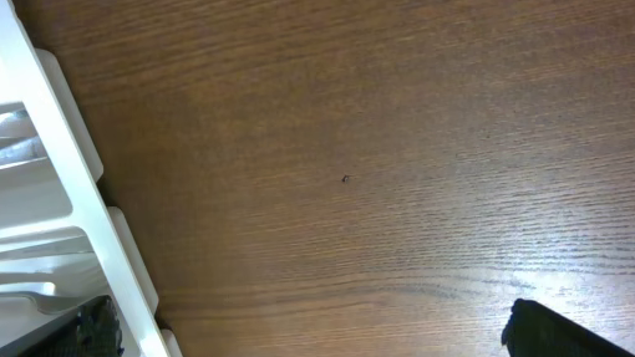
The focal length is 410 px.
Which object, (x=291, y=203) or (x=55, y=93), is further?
(x=291, y=203)

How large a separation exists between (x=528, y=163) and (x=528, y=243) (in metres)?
0.05

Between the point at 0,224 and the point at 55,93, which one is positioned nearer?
the point at 55,93

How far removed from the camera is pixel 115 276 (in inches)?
9.02

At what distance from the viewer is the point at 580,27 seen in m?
0.21

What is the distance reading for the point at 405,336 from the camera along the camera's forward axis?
11.47 inches

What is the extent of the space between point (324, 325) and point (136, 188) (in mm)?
163

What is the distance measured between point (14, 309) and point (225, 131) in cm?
22.8

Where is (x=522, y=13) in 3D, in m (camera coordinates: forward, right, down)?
(0.210, 0.107, -0.087)

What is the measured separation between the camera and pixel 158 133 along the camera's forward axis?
253 millimetres

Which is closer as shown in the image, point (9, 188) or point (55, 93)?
point (55, 93)

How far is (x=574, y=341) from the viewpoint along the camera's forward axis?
0.07m

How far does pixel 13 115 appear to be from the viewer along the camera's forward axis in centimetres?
25.1

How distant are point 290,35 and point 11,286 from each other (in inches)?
11.17

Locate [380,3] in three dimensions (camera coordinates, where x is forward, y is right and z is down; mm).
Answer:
(214, 34, -94)

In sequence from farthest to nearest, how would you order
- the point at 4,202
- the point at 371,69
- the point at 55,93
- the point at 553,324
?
the point at 4,202 → the point at 371,69 → the point at 55,93 → the point at 553,324

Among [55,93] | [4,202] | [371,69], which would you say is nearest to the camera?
[55,93]

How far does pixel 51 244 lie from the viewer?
0.28 metres

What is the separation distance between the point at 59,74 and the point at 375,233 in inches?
8.64

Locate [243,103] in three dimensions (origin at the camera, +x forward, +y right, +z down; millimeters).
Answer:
(241, -44, -45)

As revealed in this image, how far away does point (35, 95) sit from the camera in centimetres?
19.3

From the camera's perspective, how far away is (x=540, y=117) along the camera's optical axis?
0.23 metres

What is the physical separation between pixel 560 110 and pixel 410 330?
0.17m
